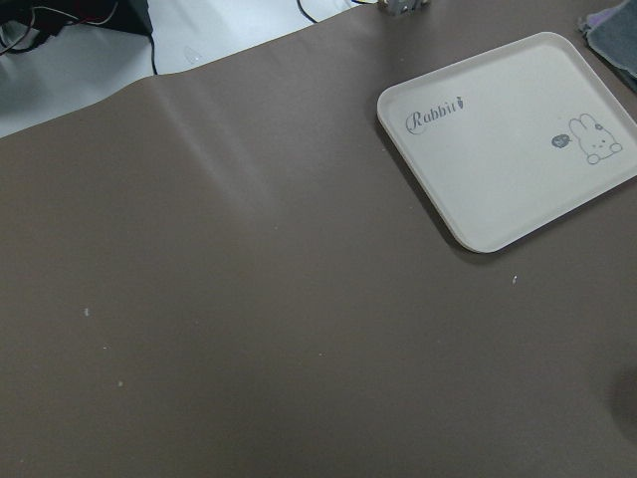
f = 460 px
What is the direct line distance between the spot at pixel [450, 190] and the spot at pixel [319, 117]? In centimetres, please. 16.8
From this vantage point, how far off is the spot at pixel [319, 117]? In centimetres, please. 52.4
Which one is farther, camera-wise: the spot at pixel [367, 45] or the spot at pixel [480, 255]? spot at pixel [367, 45]
